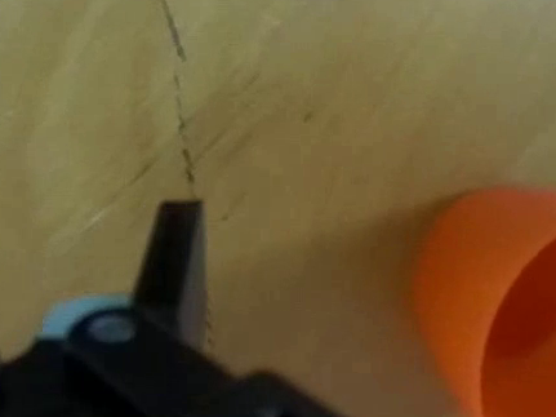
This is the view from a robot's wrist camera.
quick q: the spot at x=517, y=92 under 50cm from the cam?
Yes.

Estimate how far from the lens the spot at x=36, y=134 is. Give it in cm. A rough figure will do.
~26cm.

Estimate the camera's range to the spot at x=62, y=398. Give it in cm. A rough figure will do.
~11cm.

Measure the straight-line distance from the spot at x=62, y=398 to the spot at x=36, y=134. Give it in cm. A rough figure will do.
~15cm.

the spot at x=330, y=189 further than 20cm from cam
Yes.

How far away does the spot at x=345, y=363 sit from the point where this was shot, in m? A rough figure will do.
~0.28m.

